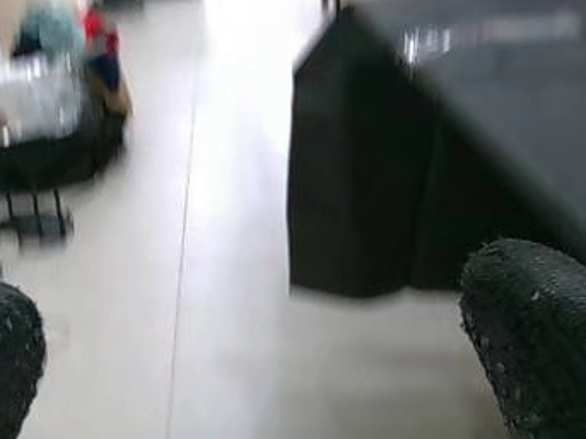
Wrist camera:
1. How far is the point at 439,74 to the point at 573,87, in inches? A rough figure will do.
4
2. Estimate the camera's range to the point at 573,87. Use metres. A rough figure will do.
0.58
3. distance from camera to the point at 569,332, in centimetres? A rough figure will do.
8
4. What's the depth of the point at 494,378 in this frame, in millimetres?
98
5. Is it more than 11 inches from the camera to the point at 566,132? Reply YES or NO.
YES
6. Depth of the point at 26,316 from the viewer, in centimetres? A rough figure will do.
9
